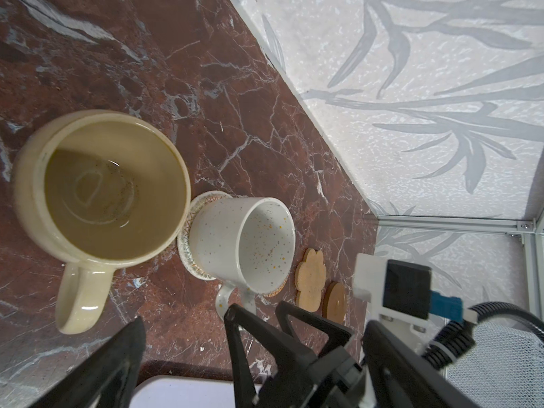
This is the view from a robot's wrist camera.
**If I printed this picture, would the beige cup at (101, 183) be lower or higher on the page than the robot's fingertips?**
higher

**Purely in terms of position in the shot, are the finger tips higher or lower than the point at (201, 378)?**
higher

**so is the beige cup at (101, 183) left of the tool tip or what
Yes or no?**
yes

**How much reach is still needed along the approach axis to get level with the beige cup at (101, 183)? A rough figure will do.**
13 centimeters

